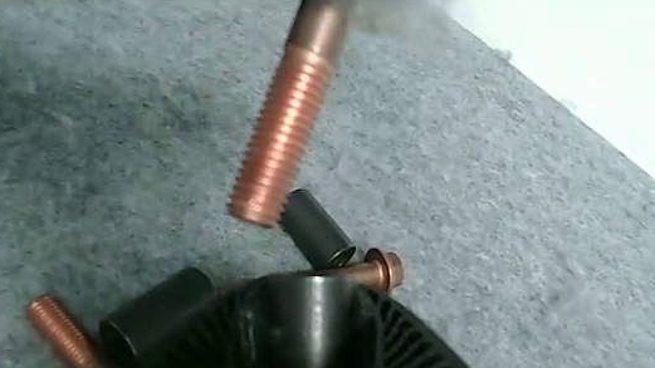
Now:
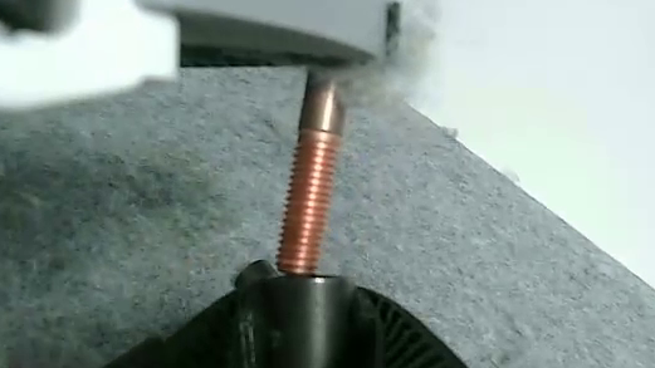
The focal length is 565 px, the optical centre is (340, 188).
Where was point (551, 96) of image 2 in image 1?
[620, 15]
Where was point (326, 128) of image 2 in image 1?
moved
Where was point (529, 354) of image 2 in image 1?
[581, 295]
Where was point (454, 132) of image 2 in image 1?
[508, 55]
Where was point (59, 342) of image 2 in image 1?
[95, 268]
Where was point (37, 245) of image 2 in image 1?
[70, 167]
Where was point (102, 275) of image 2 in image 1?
[138, 200]
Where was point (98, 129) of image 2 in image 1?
[131, 46]
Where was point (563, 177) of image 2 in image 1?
[627, 106]
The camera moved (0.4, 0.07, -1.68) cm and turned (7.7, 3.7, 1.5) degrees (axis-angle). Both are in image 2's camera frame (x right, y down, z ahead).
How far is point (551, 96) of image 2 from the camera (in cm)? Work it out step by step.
Match in image 1: (620, 15)
Lens distortion: small
Without the rotation = (620, 15) rotated by (-7.7, -3.7, -1.5) degrees = (565, 93)
Parallax in x = 565 − 551 = 14 px
Pixels from centre = 565 − 340 = 225 px
Depth = (focal length × move right − pixels from centre × move ahead) / parallax = (565 × 0.4 − 225 × (-1.68)) / 14 = (226 − (-378)) / 14 = 604 / 14 = 43.1 cm
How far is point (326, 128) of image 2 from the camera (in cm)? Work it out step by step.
Match in image 1: it moved, so can't triangulate
Depth by eye ≈ 12.3 cm
